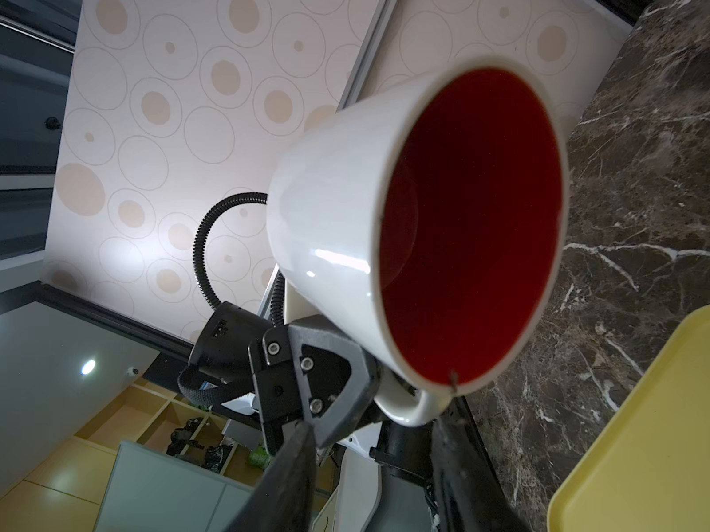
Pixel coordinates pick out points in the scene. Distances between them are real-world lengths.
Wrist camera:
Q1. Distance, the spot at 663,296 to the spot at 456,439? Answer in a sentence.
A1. The vector from the spot at 663,296 to the spot at 456,439 has a length of 35.3 centimeters.

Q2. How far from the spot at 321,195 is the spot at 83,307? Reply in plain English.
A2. Straight-line distance, the spot at 83,307 to the spot at 321,195: 91.6 centimeters.

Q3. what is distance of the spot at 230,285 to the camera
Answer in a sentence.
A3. The distance between the lens and the spot at 230,285 is 73.7 centimeters.

